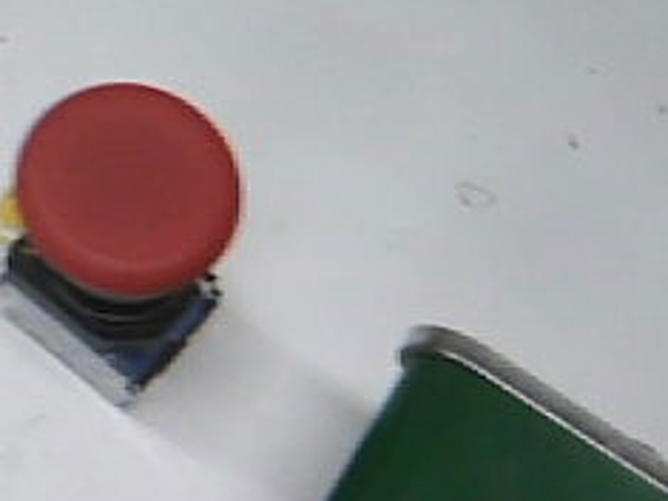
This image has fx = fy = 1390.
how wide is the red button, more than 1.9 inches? no
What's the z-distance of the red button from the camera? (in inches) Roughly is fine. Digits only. 9
